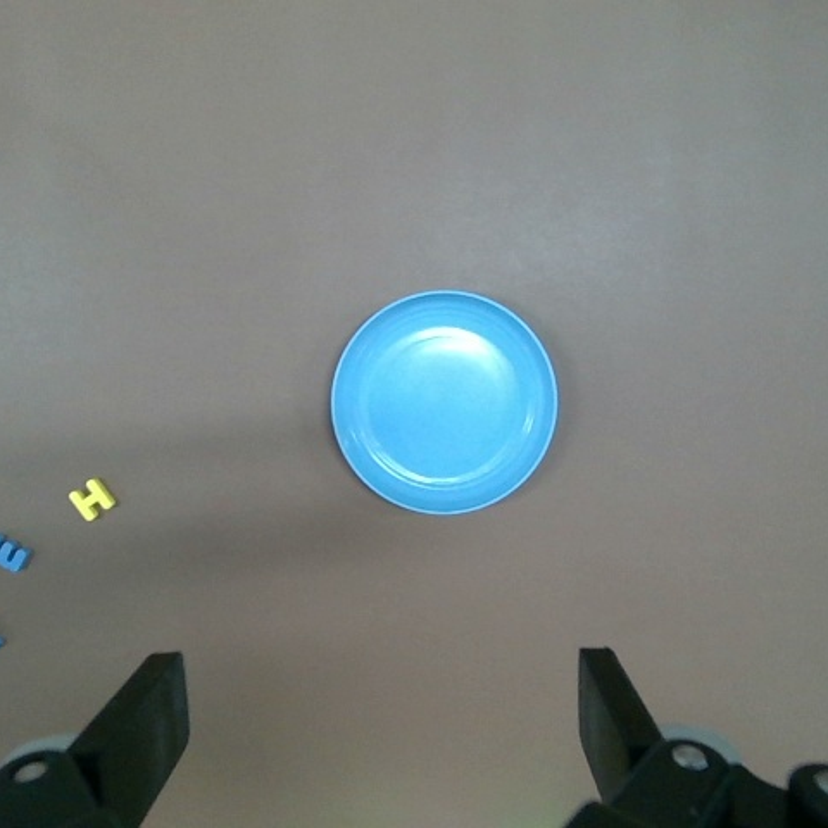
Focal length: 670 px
Are the gripper and the round shallow blue plate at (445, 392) aligned to within 2 centimetres?
Answer:
No
How far away from the viewer does the round shallow blue plate sit? Tell me briefly.
Answer:
Estimated at 60.3 centimetres.
